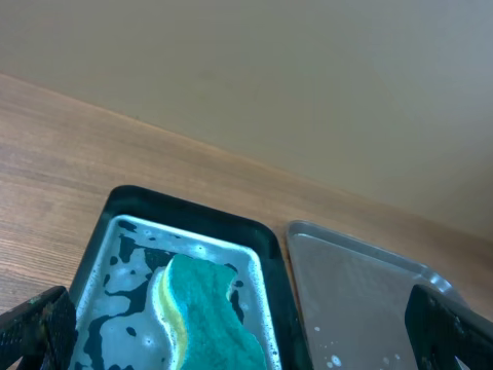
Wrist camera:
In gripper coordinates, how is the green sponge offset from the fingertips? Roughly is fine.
left 2 cm; down 14 cm; forward 10 cm
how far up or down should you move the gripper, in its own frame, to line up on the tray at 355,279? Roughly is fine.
down 24 cm
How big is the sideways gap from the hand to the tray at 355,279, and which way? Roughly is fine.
right 15 cm
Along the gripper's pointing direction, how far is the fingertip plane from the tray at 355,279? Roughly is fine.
28 cm
